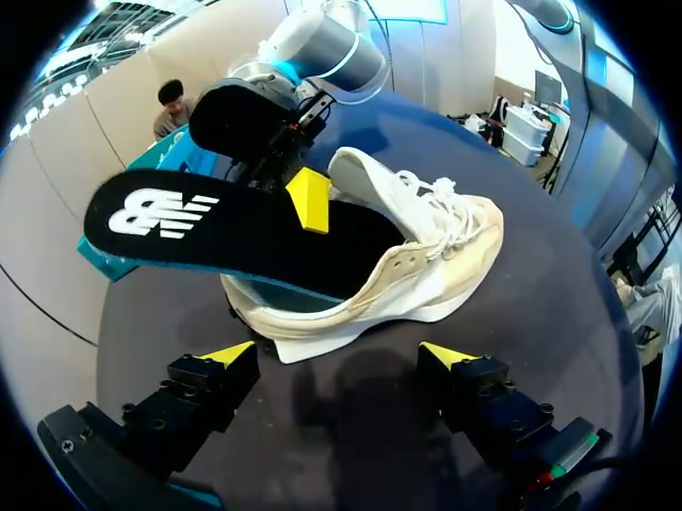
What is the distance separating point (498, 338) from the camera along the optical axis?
0.590ft

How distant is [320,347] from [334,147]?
0.394 meters

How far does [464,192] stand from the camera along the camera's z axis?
300 mm

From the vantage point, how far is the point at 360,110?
552 millimetres

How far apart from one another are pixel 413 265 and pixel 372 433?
0.152m

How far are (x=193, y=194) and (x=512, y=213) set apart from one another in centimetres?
37.9

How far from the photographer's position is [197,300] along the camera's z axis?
26.6 centimetres

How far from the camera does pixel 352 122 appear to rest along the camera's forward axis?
0.498 m

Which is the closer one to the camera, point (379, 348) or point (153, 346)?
point (379, 348)

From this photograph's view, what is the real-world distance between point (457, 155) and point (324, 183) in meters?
0.357

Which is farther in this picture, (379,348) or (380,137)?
(380,137)

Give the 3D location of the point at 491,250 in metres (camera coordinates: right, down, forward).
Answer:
(0.147, -0.010, 0.180)

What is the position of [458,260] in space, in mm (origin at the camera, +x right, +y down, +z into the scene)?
(103, -1, 175)

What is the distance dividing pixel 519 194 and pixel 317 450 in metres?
0.458

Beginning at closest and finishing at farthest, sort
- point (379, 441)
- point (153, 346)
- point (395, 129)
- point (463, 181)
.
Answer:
point (379, 441)
point (153, 346)
point (463, 181)
point (395, 129)

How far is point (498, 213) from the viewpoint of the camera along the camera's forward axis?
0.597ft

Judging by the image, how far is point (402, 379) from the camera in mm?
180

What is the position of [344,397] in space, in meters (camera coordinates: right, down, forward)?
(0.005, 0.125, 0.179)

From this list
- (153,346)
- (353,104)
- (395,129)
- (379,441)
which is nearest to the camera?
(379,441)

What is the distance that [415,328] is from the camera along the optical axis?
0.675 feet

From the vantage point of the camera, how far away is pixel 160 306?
27.1 cm

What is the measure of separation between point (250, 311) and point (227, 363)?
72 millimetres

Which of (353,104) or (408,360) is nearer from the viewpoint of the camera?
(408,360)
